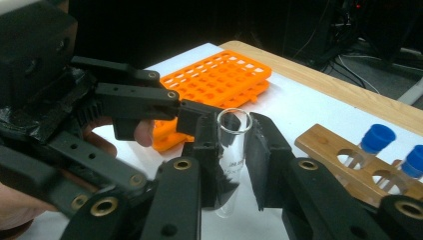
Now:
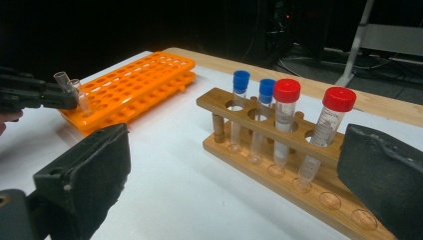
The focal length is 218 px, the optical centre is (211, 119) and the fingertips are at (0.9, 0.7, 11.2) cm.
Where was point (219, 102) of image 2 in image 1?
[329, 150]
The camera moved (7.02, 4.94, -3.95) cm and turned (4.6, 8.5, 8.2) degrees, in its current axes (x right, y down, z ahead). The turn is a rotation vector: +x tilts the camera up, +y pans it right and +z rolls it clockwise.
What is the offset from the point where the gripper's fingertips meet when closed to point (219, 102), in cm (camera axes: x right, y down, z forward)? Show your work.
Same point in image 1: (329, 150)
Lens distortion: small
Corrected for the turn = (329, 150) rotated by (-4.6, -8.5, -8.2) degrees = (295, 151)
Parallax in x = 295 − 219 = 76 px
Pixels from centre = 295 − 211 = 84 px
Depth = (focal length × move right − pixels from centre × move ahead) ÷ parallax = (218 × 7.02 − 84 × (-3.95)) ÷ 76 = (1530.36 − (-331.8)) ÷ 76 = 1862.16 ÷ 76 = 24.5 cm
Right of the camera = (x − centre x) × depth ÷ focal length = (219 − 211) × 24.5 ÷ 218 = 0.9 cm
Down from the camera = (y − centre y) × depth ÷ focal length = (102 − 119) × 24.5 ÷ 218 = -1.9 cm
Offset = (right, down, depth) − fingertips = (0.9, -1.9, 24.5) − (0.9, 0.7, 11.2) = (0.0, -2.6, 13.3) cm
Is that point where the fingertips would close? no
